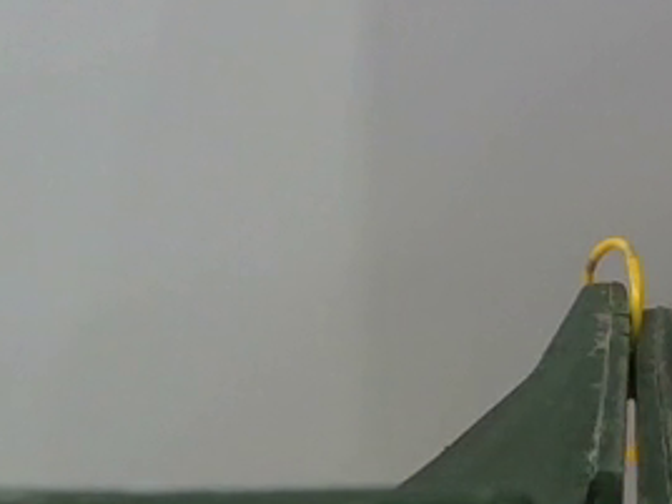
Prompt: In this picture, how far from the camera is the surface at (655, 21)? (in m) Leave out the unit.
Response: 0.940

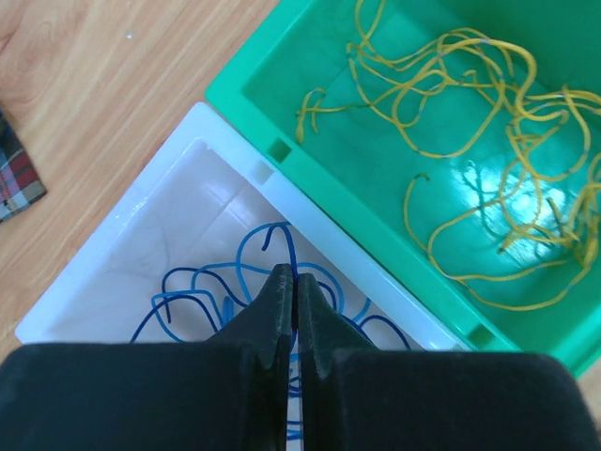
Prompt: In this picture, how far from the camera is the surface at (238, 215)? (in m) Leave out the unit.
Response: 0.214

